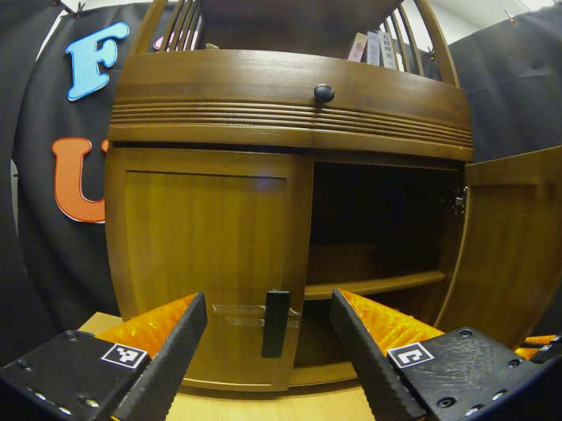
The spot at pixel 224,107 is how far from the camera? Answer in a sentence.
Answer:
The distance between the camera and the spot at pixel 224,107 comes out to 257 mm.
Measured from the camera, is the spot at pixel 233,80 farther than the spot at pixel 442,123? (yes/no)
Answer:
No
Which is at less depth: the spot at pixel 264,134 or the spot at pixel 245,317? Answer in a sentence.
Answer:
Out of the spot at pixel 264,134 and the spot at pixel 245,317, closest to the camera is the spot at pixel 264,134.
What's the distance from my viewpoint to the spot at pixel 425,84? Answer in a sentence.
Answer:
Seen from the camera, the spot at pixel 425,84 lies at a depth of 291 mm.
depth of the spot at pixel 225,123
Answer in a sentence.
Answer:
In this image, the depth of the spot at pixel 225,123 is roughly 260 mm.
